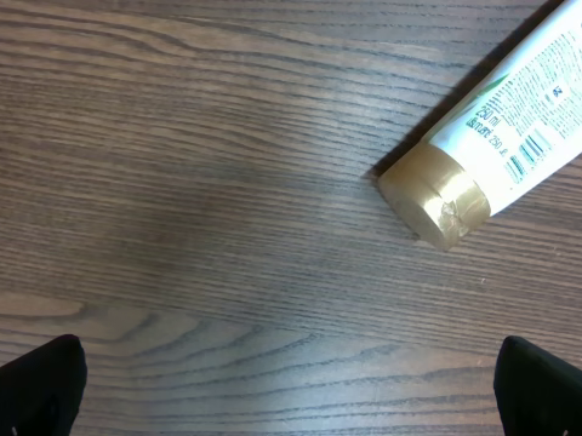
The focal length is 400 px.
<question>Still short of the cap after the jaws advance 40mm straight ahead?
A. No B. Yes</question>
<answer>B</answer>
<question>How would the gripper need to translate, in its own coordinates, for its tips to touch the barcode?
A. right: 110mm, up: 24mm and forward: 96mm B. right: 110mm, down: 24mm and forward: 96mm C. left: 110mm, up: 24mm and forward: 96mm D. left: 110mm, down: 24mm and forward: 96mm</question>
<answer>A</answer>
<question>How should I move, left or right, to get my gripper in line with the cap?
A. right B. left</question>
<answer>A</answer>
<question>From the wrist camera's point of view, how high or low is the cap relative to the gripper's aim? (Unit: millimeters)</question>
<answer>up: 6mm</answer>
